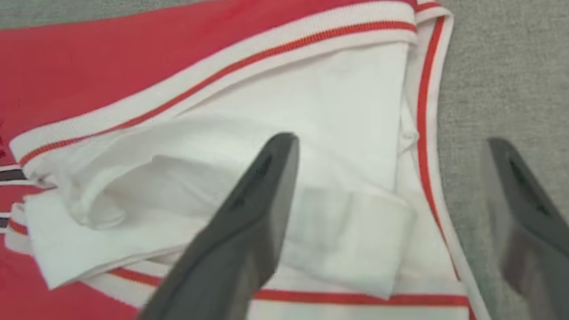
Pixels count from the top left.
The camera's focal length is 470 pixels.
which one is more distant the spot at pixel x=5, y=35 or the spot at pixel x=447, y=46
The spot at pixel x=5, y=35
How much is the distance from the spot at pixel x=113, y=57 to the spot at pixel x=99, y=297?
Approximately 9.3 centimeters
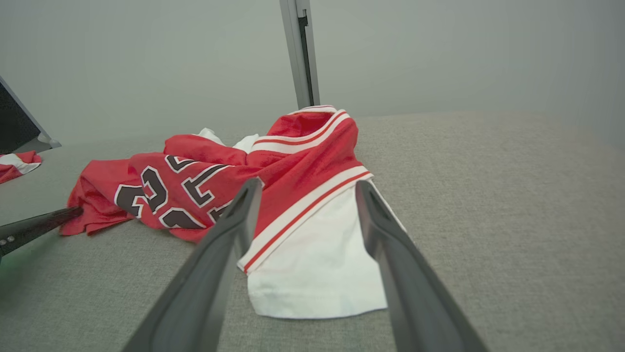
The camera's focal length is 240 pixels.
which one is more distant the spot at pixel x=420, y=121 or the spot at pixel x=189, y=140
The spot at pixel x=420, y=121
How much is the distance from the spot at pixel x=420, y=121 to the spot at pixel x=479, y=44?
Approximately 35.2 centimeters
